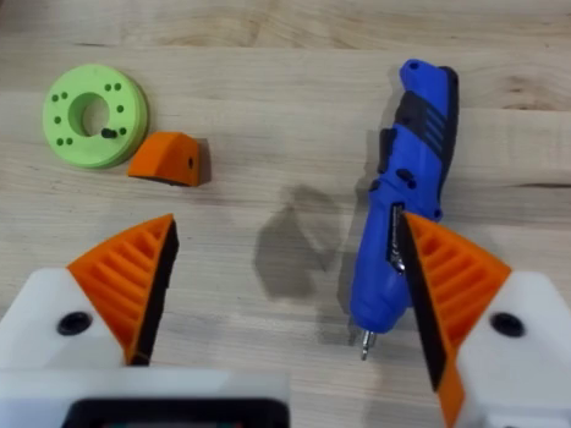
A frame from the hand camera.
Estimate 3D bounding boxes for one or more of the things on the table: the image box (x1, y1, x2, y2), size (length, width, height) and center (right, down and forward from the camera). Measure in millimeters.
1. orange plastic part: [127, 132, 201, 187], [37, 25, 87], [-85, -41, 339] mm

